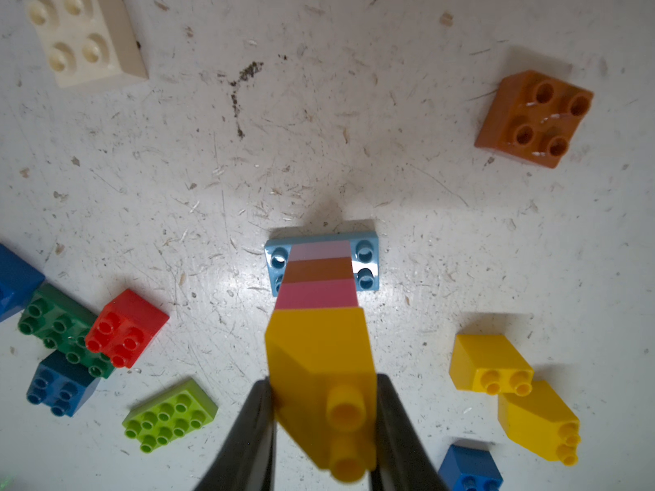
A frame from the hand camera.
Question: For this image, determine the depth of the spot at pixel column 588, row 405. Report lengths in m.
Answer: 0.207m

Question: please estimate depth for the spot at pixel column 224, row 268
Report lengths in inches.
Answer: 6.7in

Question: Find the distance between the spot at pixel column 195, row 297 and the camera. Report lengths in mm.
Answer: 176mm

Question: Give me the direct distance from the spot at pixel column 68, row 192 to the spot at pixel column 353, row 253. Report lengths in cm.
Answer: 16.8cm

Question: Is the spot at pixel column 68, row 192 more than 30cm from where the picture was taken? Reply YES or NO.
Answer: NO

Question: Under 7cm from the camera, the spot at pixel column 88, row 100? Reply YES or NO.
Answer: NO

